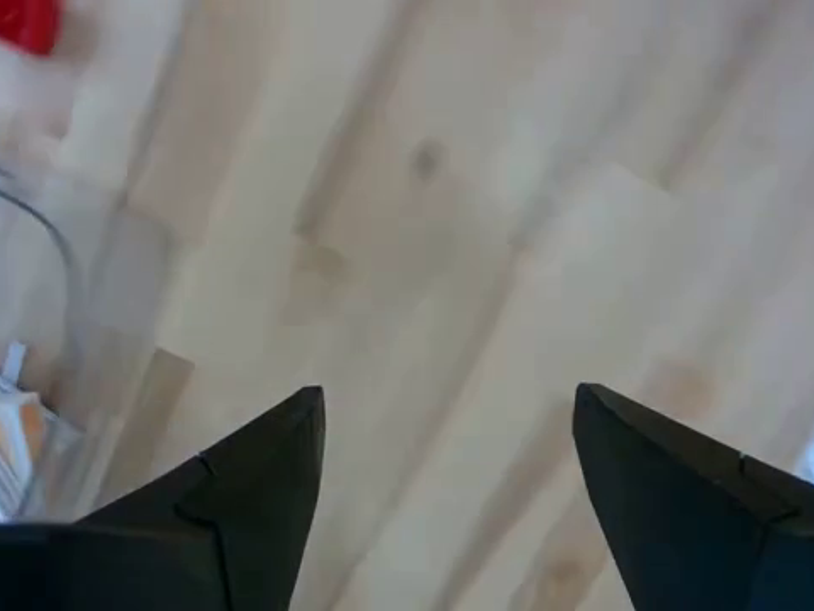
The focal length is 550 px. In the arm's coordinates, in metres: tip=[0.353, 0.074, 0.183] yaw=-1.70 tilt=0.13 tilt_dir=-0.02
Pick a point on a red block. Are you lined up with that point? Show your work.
Red block: at (12, 26)
Going straight down, the gripper lands at: (427, 266)
Offset right in the picture ≈ -0.202 m
Offset up in the picture ≈ 0.120 m
Picture right, in the arm's axes = (cos(yaw), sin(yaw)) = (cos(-1.70), sin(-1.70)) = (-0.129, -0.992)
Picture up, in the arm's axes = (-sin(yaw), cos(yaw)) = (0.992, -0.129)
Move = offset right × picture right + offset up × picture up = -0.202 × (-0.129, -0.992) + 0.120 × (0.992, -0.129) = (0.145, 0.185) m
Goal = tip + move = (0.353, 0.074) + (0.145, 0.185) = (0.498, 0.259) m
Length of the move = √(0.145² + 0.185²) = 0.235 m
Lined up (within 0.02 m)? 0.235 ≥ 0.02, so no
